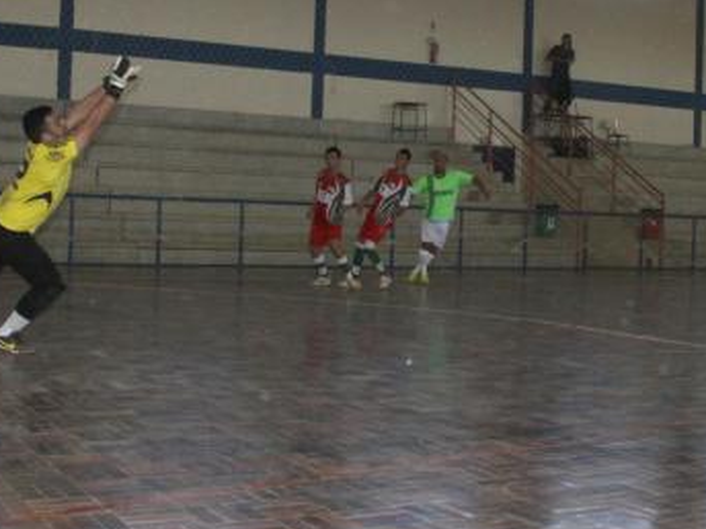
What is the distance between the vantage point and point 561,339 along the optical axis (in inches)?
424

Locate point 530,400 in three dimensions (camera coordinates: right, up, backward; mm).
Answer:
(1067, -819, -7200)

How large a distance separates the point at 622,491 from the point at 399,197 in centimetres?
1271

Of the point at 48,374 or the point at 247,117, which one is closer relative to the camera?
the point at 48,374

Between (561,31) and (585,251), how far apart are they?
6.73 metres

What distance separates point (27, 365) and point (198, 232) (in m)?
15.2

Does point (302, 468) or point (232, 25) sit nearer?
point (302, 468)

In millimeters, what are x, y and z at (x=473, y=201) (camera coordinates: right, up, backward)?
(2609, 1360, -26002)

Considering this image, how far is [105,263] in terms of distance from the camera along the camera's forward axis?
21.5 metres

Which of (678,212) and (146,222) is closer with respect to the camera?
(146,222)

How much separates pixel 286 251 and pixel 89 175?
4100 mm

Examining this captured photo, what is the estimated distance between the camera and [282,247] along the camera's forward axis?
23.6 m

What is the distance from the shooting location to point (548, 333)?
11303 mm

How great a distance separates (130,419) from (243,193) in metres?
18.1

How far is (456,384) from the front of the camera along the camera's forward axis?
7.86 m

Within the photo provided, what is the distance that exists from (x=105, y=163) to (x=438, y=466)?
19.4 m

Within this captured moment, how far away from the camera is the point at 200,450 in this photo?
557cm

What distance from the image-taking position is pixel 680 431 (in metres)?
6.26

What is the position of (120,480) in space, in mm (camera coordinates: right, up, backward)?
(-943, -877, -4921)

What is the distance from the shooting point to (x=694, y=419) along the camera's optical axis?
6.65 meters

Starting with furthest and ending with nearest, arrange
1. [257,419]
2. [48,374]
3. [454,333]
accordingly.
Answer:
[454,333], [48,374], [257,419]

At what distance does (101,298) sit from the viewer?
1403 cm

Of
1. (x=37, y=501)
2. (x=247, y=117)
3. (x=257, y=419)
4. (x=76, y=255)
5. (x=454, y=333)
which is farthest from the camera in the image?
(x=247, y=117)
